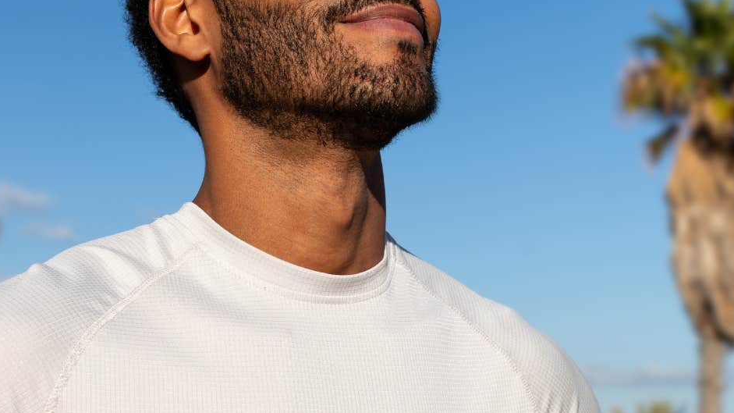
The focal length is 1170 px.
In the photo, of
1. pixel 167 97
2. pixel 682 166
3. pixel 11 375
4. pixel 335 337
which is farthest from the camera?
pixel 682 166

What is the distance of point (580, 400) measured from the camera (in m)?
1.99

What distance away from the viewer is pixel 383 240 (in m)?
1.96

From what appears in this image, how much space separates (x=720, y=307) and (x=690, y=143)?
128 inches

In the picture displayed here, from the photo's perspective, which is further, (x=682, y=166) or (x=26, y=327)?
(x=682, y=166)

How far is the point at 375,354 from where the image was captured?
1755 millimetres

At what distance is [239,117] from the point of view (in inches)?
73.1

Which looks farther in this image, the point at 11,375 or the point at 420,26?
the point at 420,26

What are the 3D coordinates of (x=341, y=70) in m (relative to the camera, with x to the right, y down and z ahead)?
(-0.04, -0.21, 1.77)

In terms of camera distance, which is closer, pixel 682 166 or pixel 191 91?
pixel 191 91

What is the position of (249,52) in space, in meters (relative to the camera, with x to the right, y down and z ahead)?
(-0.18, -0.24, 1.81)

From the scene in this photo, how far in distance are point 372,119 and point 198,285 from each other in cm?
36

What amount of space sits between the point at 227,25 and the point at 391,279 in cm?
49

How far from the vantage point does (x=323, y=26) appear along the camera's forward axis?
5.82ft

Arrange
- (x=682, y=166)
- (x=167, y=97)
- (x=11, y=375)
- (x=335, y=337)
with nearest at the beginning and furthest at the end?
(x=11, y=375) → (x=335, y=337) → (x=167, y=97) → (x=682, y=166)

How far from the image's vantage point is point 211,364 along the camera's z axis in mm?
1589

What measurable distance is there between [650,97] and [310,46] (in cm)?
2208

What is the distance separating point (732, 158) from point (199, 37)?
859 inches

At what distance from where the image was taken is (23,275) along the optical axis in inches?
63.2

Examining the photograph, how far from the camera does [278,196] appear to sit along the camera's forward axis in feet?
5.97

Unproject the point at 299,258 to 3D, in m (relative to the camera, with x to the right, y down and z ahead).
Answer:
(-0.10, 0.08, 1.80)

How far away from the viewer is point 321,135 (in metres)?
1.81

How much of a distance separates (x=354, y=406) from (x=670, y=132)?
22.3 metres
